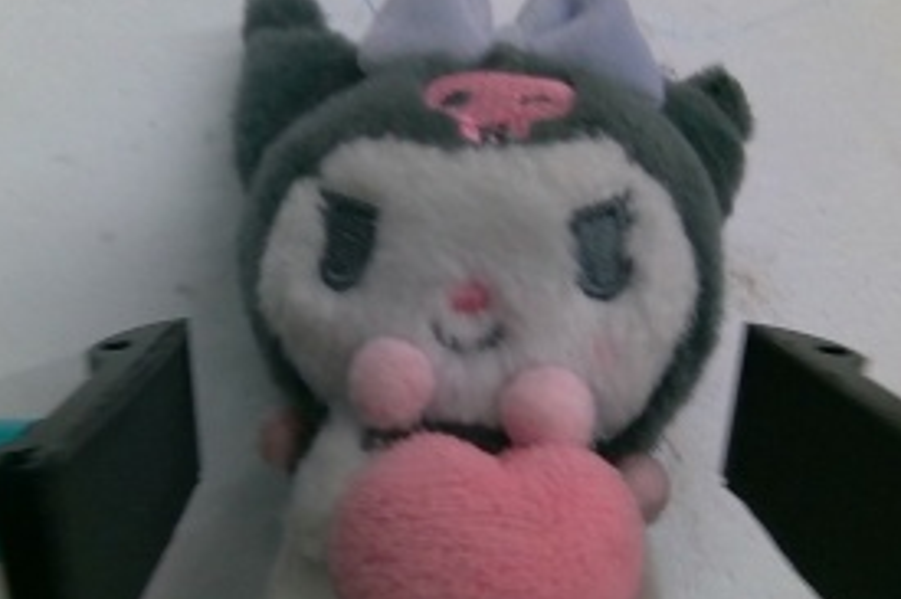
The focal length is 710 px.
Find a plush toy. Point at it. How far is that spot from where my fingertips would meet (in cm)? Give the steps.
Where the fingertips would meet: pixel (454, 374), depth ≈ 11.4 cm
Plush toy: pixel (493, 175), depth ≈ 7.9 cm
Forward = object depth - fingertip depth = 7.9 - 11.4 = -3.5 cm
Right of the fingertips ≈ 0.1 cm
Down from the fingertips ≈ -2.4 cm
Distance = √(forward² + right² + down²) = √((-3.5)² + 0.1² + (-2.4)²) = 4.2 cm
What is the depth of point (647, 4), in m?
0.172
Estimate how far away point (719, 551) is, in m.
0.128
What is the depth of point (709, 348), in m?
0.086
